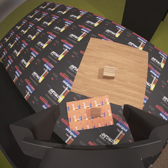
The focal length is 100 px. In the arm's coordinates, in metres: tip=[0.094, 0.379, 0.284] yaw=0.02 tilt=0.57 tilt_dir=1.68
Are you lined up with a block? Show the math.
Block: at (95, 112)
Where the gripper would land: (95, 112)
Error right in the picture: about 0.001 m
Error up in the picture: about 0.001 m
Picture right, in the arm's axes = (cos(yaw), sin(yaw)) = (cos(0.02), sin(0.02)) = (1.000, 0.020)
Picture up, in the arm's axes = (-sin(yaw), cos(yaw)) = (-0.020, 1.000)
Move = error right * picture right + error up * picture up = 0.001 * (1.000, 0.020) + 0.001 * (-0.020, 1.000) = (0.001, 0.001) m
Target = tip + move = (0.094, 0.379) + (0.001, 0.001) = (0.095, 0.380) m
Length of the move = sqrt(0.001^2 + 0.001^2) = 0.001 m
Lined up (within 0.02 m)? 0.001 < 0.02, so yes
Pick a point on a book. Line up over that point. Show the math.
Book: at (83, 113)
Where the gripper would land: (95, 112)
Error right in the picture: about -0.055 m
Error up in the picture: about -0.003 m
Picture right, in the arm's axes = (cos(yaw), sin(yaw)) = (cos(0.02), sin(0.02)) = (1.000, 0.020)
Picture up, in the arm's axes = (-sin(yaw), cos(yaw)) = (-0.020, 1.000)
Move = error right * picture right + error up * picture up = -0.055 * (1.000, 0.020) + (-0.003) * (-0.020, 1.000) = (-0.055, -0.004) m
Target = tip + move = (0.094, 0.379) + (-0.055, -0.004) = (0.039, 0.375) m
Length of the move = sqrt((-0.055)^2 + (-0.004)^2) = 0.055 m
Lined up to begin with (within 0.02 m)? 0.055 >= 0.02, so no
